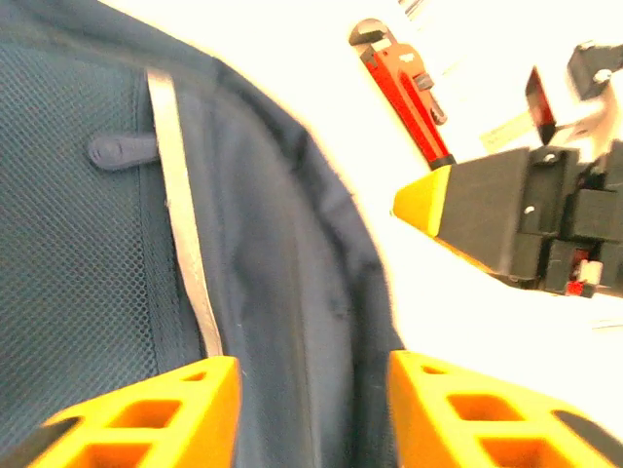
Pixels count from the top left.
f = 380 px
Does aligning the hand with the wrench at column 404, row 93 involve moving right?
Yes.

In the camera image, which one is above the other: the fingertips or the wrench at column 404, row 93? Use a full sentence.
In the camera image, the wrench at column 404, row 93 is above the fingertips.

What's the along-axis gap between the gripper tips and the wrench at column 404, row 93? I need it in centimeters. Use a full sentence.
Ignoring sideways offset, the wrench at column 404, row 93 is ahead of the fingertips along the gripper's pointing direction by 34.2 cm.

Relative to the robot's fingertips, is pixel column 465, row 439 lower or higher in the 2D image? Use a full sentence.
Pixel column 465, row 439 is lower in the 2D image.

